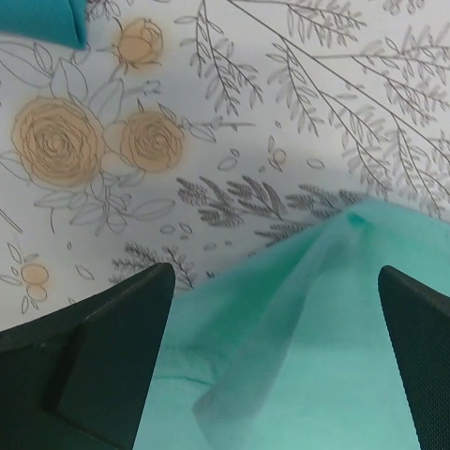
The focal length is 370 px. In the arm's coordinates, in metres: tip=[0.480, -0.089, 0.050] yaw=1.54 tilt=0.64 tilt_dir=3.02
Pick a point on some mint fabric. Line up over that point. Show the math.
Mint fabric: pixel (53, 21)
Where the gripper would land: (270, 252)
Error right in the picture: about -0.082 m
Error up in the picture: about 0.096 m
Picture right, in the arm's axes = (cos(yaw), sin(yaw)) = (cos(1.54), sin(1.54)) = (0.031, 1.000)
Picture up, in the arm's axes = (-sin(yaw), cos(yaw)) = (-1.000, 0.031)
Move = error right * picture right + error up * picture up = -0.082 * (0.031, 1.000) + 0.096 * (-1.000, 0.031) = (-0.099, -0.079) m
New position = tip + move = (0.480, -0.089) + (-0.099, -0.079) = (0.381, -0.168) m
Distance to move = sqrt((-0.099)^2 + (-0.079)^2) = 0.127 m
Lined up to begin with (within 0.02 m)? 0.127 >= 0.02, so no
